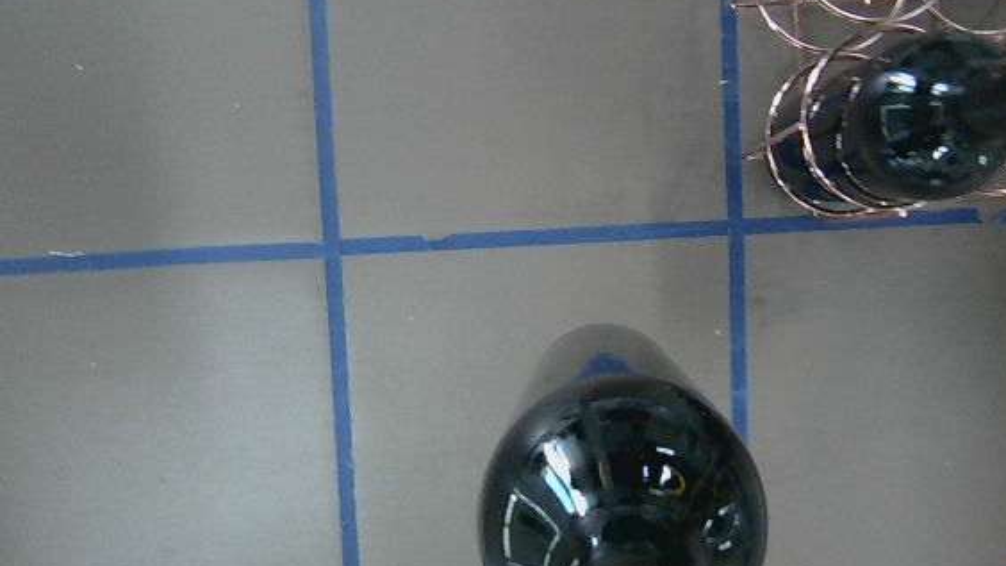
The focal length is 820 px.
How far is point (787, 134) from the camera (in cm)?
43.2
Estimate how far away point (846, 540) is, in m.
0.527
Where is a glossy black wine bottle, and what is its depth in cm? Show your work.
Location: (930, 115)
Edges: (940, 33), (1004, 161)
Size in pixels = √((1004 - 940)² + (161 - 33)²) = 143 px
Physical size ≈ 5.9 cm
Distance from the camera = focal length · physical size / size in pixels = 820 · 5.9 / 143 = 33.8 cm
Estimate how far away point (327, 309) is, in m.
0.496
